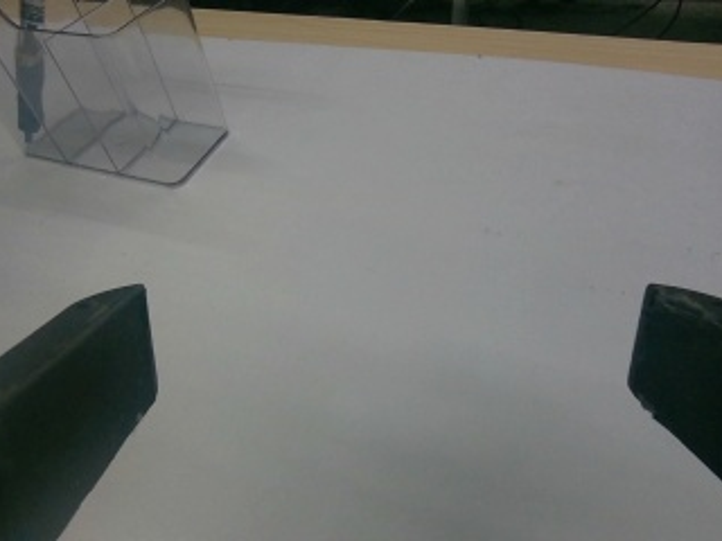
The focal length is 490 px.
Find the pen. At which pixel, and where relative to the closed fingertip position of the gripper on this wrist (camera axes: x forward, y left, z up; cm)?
[30, 68], offset (12.6, 17.1, 10.8)

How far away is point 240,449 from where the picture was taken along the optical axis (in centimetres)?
17.4

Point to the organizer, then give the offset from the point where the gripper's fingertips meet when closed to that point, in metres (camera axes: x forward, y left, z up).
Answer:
(80, 86), offset (0.122, 0.143, 0.097)

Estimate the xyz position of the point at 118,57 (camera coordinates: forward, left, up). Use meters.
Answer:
(0.213, 0.108, 0.095)

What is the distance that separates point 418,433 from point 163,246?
0.509 ft

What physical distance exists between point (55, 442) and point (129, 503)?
0.122 m

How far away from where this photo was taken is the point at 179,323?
21.2 centimetres

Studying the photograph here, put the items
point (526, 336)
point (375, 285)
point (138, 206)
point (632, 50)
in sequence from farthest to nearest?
point (632, 50) > point (138, 206) > point (375, 285) > point (526, 336)

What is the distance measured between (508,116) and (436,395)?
18.6cm

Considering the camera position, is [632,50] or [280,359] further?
[632,50]

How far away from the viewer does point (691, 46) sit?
37.2 cm

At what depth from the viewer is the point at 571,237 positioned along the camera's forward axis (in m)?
0.229

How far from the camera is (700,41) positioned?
4.949 ft

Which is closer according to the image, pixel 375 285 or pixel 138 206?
pixel 375 285

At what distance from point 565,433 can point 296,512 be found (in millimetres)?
95

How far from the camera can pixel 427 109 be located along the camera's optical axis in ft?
0.998

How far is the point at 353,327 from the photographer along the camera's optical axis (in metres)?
0.205

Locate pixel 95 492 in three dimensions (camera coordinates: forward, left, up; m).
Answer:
(0.167, 0.093, -0.078)

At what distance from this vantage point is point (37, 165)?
29.9 centimetres
